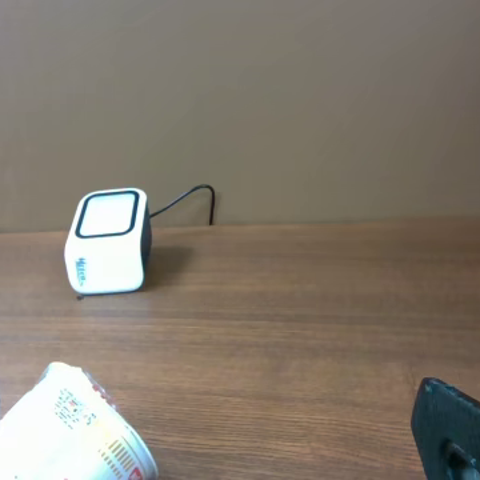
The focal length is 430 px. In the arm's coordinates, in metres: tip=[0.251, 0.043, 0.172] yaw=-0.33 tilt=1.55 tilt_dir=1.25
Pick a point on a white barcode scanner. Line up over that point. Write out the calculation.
White barcode scanner: at (110, 239)
Going straight down, the gripper lands: below the picture
Error right in the picture ≈ -0.128 m
Error up in the picture ≈ 0.370 m
Picture right, in the arm's axes = (cos(yaw), sin(yaw)) = (cos(-0.33), sin(-0.33)) = (0.946, -0.324)
Picture up, in the arm's axes = (-sin(yaw), cos(yaw)) = (0.324, 0.946)
Move = error right × picture right + error up × picture up = -0.128 × (0.946, -0.324) + 0.370 × (0.324, 0.946) = (-0.001, 0.391) m
Goal = tip + move = (0.251, 0.043) + (-0.001, 0.391) = (0.250, 0.434) m
Distance to move = √((-0.001)² + 0.391²) = 0.391 m
Lined up to begin with (within 0.02 m)? 0.391 ≥ 0.02, so no
